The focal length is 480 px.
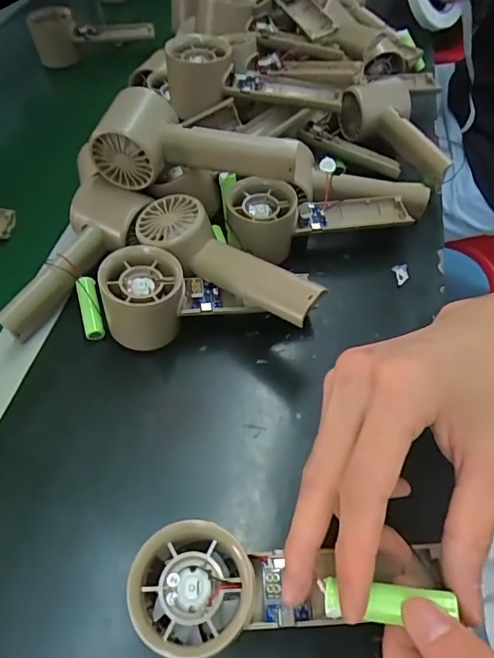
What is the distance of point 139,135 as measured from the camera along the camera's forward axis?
353 mm

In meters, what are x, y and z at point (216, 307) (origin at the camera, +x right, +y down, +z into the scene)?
(-0.022, -0.016, 0.352)

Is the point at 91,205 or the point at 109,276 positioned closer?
the point at 109,276

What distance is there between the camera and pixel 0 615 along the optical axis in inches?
10.14

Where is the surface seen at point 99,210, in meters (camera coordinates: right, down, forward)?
(-0.124, -0.100, 0.400)

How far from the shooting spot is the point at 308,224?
1.319ft

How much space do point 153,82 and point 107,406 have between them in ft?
1.182

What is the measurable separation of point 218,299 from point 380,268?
6.08 inches

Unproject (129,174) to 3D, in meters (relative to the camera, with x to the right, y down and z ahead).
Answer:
(-0.092, -0.122, 0.375)

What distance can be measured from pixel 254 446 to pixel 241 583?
0.102 m

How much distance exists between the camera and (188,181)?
40.6 centimetres

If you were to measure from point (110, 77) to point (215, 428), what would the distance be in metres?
0.624

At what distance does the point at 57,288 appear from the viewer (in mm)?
358

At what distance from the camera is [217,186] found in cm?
42.0

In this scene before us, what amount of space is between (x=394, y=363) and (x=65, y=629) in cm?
22.8

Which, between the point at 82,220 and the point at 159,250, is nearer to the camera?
the point at 159,250

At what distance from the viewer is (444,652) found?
0.161 m

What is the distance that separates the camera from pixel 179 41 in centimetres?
43.2

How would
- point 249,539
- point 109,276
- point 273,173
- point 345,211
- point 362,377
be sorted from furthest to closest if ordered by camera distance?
1. point 345,211
2. point 273,173
3. point 109,276
4. point 249,539
5. point 362,377

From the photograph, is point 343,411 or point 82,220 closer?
point 343,411

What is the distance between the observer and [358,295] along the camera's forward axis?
0.397 metres

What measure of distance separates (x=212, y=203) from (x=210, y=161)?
0.061 m

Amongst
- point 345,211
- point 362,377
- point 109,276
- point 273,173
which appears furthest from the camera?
point 345,211
